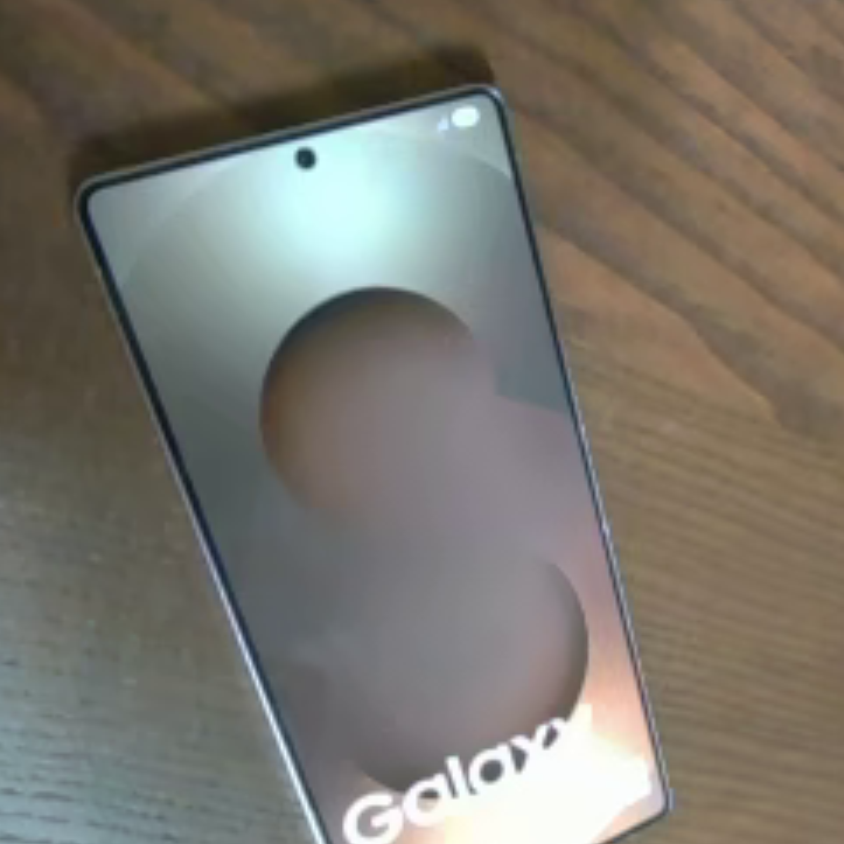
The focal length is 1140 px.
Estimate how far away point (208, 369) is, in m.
0.194
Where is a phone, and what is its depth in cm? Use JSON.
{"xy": [316, 250], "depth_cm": 19.7}
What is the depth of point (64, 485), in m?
0.195
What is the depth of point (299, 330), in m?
0.199
